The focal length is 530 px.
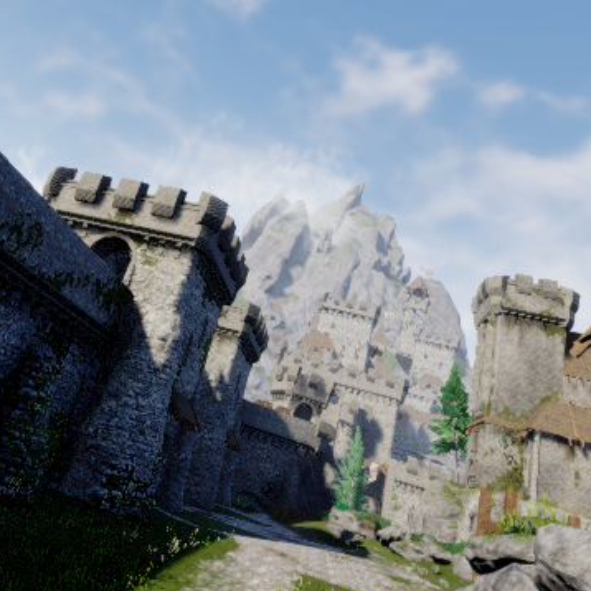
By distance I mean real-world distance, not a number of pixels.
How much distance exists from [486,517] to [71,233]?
19.3 metres

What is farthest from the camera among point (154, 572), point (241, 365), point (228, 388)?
point (241, 365)

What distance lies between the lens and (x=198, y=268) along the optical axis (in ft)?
98.1

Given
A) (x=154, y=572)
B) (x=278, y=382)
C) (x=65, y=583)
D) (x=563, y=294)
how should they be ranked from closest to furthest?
(x=65, y=583), (x=154, y=572), (x=563, y=294), (x=278, y=382)

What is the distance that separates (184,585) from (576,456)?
42751mm

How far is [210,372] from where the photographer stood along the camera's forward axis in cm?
4733

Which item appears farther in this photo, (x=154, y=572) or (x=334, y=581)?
(x=334, y=581)

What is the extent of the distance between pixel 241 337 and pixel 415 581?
22.1 metres

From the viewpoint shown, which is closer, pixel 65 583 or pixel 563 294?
pixel 65 583

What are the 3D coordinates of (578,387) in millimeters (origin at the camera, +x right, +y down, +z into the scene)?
(25062, 7884, 53718)

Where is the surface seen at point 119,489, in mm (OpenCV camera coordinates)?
(-8420, 8998, 24934)

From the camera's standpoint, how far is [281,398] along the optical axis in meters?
71.2

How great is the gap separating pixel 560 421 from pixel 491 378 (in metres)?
6.62

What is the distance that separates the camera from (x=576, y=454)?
49.2 m

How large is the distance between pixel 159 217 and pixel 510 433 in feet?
127

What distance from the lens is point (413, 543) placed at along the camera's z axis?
140ft

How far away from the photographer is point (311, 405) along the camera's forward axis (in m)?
70.8

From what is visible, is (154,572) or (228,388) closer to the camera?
(154,572)

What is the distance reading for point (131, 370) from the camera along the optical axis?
2677 centimetres

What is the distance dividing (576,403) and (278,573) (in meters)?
40.5

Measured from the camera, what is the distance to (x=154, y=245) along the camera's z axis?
97.0 ft

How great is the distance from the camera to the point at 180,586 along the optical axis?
15.0 metres

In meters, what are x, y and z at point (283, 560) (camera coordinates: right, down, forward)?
(-0.84, 11.75, 25.40)
